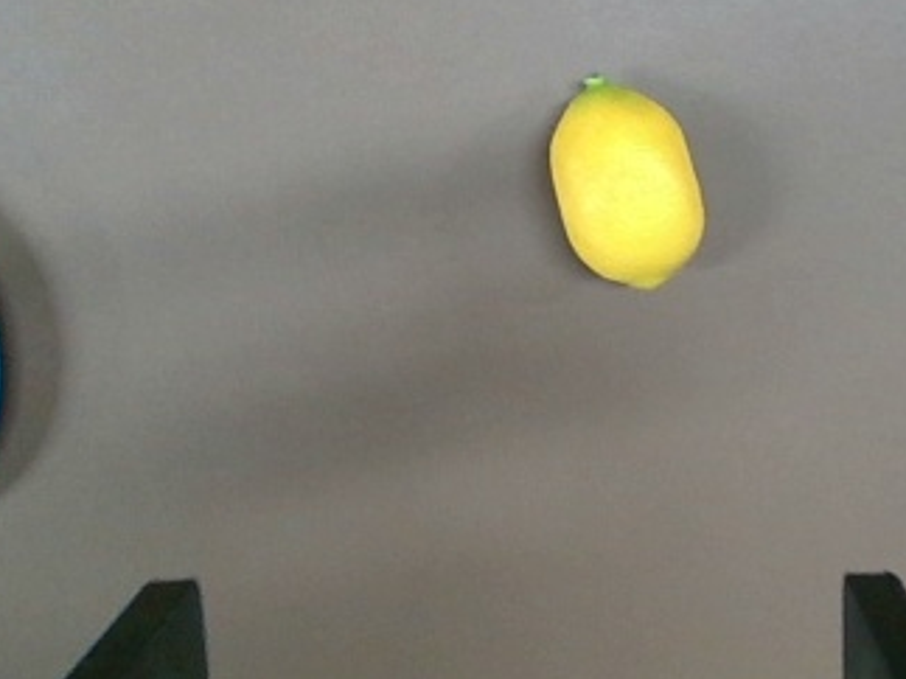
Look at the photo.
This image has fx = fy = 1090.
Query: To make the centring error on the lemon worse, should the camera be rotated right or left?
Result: Left.
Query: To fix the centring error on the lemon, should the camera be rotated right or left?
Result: Right.
